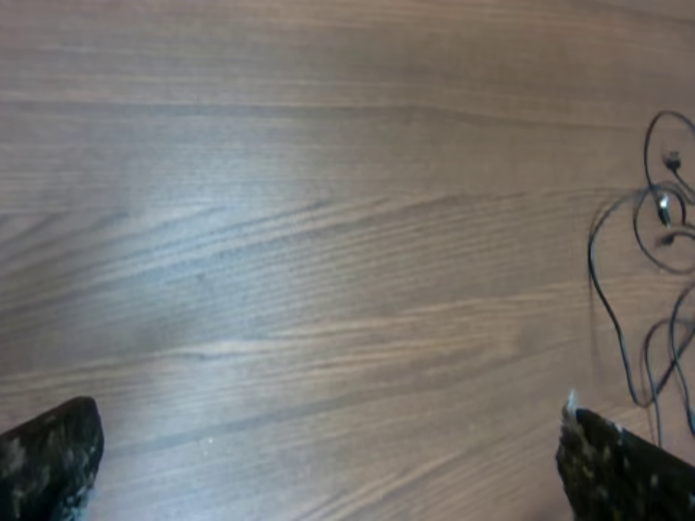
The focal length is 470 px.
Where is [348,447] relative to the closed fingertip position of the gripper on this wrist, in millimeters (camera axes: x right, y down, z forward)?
(3, 150, 366)

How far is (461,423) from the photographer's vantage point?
521mm

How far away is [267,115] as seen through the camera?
17.51 inches

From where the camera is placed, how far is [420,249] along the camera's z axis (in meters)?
0.51

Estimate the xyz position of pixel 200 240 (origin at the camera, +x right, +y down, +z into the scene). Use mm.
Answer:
(-130, -17, 412)

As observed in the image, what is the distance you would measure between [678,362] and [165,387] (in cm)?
70.6

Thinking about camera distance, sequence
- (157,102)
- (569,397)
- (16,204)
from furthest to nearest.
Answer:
(569,397), (157,102), (16,204)

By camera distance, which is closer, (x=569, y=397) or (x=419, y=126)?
(x=419, y=126)

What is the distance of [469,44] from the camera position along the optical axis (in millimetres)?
557

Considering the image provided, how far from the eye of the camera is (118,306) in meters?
0.38

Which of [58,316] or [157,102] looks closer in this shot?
[58,316]

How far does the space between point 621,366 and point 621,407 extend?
0.177ft

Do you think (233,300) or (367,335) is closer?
(233,300)

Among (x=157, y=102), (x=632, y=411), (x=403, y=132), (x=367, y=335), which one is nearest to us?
(x=157, y=102)

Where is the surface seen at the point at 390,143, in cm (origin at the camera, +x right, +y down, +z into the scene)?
(4.5, -12.4, 50.1)

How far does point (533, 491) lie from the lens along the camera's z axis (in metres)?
0.56

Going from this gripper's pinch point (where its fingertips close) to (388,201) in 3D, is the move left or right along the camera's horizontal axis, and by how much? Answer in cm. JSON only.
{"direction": "right", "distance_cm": 4.6}

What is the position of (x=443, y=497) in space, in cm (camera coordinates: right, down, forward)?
(10.3, 25.5, 50.6)

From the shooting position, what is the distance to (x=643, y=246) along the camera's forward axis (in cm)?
67.4

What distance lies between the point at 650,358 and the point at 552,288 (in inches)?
8.43

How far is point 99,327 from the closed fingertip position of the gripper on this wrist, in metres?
0.34

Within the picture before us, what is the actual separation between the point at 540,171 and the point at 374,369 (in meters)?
0.33

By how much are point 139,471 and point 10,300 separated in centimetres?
16.9

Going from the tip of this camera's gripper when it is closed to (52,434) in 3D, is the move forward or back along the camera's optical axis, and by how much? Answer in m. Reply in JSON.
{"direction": "back", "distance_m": 0.018}

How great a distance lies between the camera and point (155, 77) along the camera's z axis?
1.322 ft

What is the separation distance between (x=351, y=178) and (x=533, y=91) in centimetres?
29.1

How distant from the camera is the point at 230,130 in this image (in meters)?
0.43
